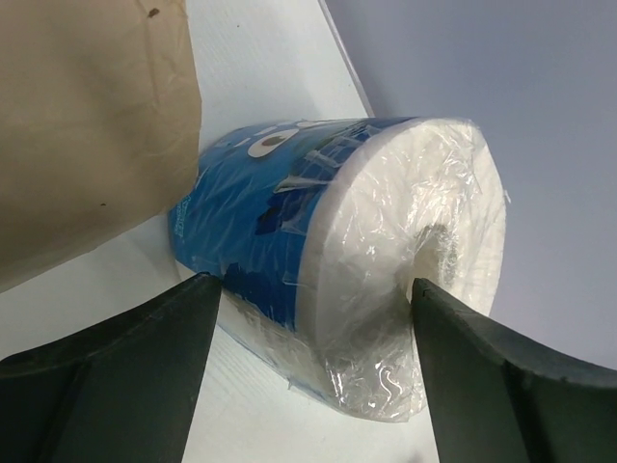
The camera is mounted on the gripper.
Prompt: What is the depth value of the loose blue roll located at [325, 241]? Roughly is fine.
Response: Somewhere near 11 centimetres.

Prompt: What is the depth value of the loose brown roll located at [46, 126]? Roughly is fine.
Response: Somewhere near 7 centimetres.

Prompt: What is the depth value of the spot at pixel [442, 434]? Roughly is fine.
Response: Somewhere near 11 centimetres.

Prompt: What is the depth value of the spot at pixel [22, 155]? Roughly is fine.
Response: Somewhere near 7 centimetres.

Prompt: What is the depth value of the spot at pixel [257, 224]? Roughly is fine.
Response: Somewhere near 13 centimetres.

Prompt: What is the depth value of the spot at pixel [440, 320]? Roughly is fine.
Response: Somewhere near 11 centimetres.

